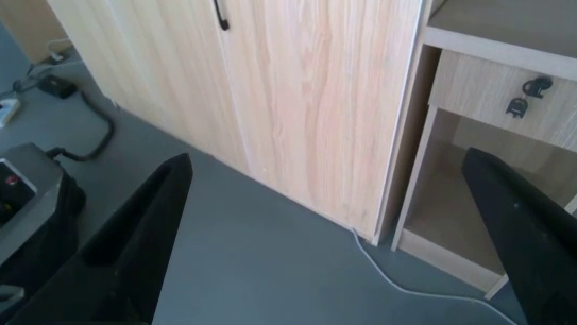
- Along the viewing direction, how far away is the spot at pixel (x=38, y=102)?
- 56.5 in
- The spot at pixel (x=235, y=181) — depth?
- 44.7 in
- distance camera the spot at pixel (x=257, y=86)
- 31.0 in
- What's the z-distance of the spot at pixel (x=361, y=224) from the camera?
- 35.7 in
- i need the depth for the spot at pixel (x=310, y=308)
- 34.6 in
